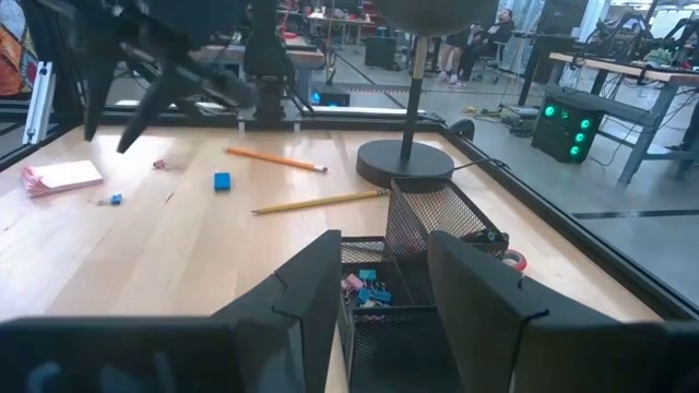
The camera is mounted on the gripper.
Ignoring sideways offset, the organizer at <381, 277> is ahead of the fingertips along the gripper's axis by 0.194 m.
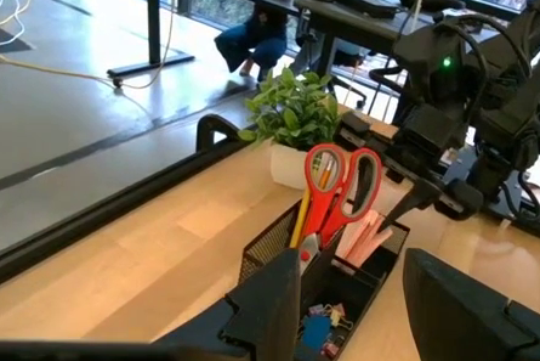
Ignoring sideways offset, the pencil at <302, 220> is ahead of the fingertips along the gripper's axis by 0.247 m.
